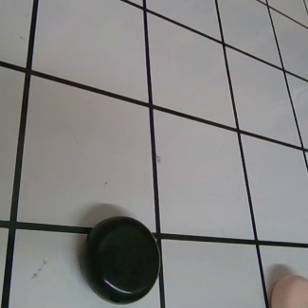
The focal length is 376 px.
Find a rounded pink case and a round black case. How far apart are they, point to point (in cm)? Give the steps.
Rounded pink case: pixel (295, 307), depth ≈ 27.5 cm
Round black case: pixel (121, 259), depth ≈ 21.4 cm
Offset in the image plane ≈ 13.9 cm
Depth offset = 27.5 − 21.4 = 6.1 cm
Straight-line distance = √(offset in the image plane² + depth offset²) = √(13.9² + 6.1²) = 15.2 cm
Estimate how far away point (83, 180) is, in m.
0.240
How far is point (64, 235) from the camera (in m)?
0.220
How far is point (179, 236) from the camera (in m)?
0.265
